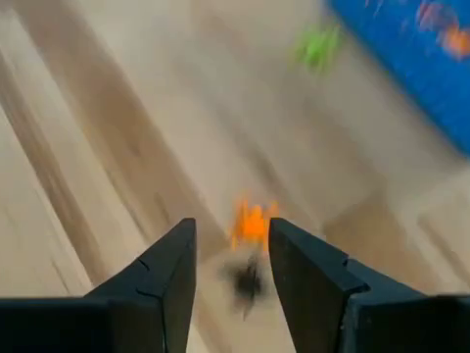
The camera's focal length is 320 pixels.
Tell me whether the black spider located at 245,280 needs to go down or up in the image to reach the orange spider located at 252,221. up
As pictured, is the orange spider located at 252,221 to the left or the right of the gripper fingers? right
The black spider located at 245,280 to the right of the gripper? yes
